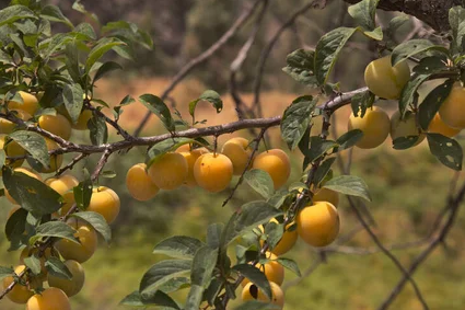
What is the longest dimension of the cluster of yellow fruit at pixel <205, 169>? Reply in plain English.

I'd say 11.1cm.

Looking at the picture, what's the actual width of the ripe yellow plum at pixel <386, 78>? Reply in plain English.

Best guess: 2.7cm.

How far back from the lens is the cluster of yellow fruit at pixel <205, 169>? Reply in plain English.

The camera is 61.8cm from the cluster of yellow fruit at pixel <205, 169>.

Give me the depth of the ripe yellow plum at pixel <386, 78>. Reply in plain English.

About 57.1cm.

